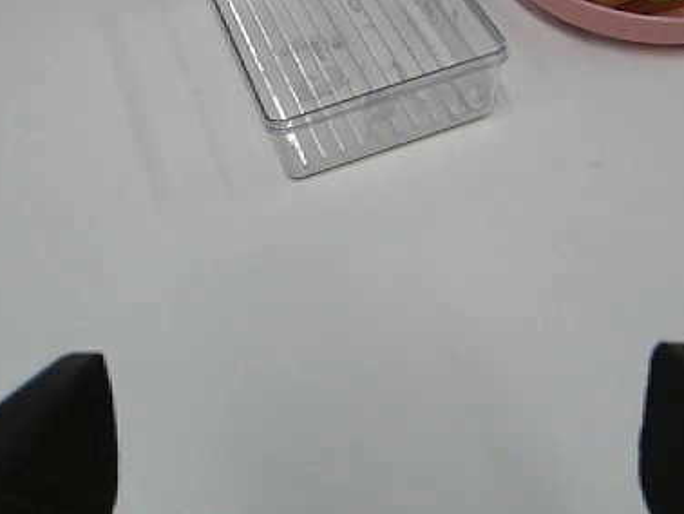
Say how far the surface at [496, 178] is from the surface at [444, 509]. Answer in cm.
17.6
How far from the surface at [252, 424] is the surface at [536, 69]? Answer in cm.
26.1
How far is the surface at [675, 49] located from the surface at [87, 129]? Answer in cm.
34.2
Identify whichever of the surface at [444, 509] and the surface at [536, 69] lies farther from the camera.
surface at [536, 69]
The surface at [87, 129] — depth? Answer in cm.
50.9
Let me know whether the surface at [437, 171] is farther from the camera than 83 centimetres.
nope
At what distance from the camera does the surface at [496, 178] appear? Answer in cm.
46.3
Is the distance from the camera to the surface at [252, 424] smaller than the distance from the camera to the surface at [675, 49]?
yep
